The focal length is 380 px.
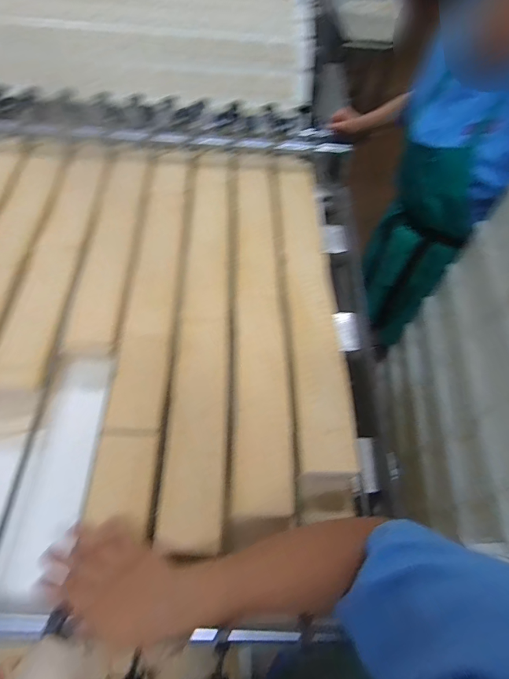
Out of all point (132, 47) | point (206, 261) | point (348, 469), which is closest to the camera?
point (348, 469)

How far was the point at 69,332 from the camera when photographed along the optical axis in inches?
23.65

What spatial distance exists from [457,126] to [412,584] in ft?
3.12

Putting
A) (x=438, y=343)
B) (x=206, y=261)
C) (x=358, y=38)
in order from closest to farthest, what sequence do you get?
1. (x=206, y=261)
2. (x=438, y=343)
3. (x=358, y=38)

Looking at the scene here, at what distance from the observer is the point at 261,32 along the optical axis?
1185 mm

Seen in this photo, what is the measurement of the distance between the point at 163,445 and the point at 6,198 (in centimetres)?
60.5

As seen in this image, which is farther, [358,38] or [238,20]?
[358,38]

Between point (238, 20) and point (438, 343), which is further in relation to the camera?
point (238, 20)

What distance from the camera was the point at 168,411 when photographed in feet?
1.75

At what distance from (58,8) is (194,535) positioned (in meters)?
1.67

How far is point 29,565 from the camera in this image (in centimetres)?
45.9

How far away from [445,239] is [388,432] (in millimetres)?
612

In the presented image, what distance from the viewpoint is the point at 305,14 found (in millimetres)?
1185

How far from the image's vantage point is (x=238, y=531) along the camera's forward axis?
1.514 feet

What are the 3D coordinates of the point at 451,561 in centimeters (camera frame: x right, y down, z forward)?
(15.3, 17.3, 29.4)

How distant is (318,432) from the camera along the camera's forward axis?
526 mm

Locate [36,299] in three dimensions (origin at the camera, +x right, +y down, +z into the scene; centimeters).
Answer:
(-36.0, -6.5, 62.5)

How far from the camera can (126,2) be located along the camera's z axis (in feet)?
4.25

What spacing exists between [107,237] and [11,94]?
0.64 meters

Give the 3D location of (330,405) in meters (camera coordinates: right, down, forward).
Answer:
(0.110, 0.095, 0.545)

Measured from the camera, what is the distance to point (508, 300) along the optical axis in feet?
2.33

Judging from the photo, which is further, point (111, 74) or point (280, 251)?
point (111, 74)

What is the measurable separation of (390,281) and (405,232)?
0.548ft
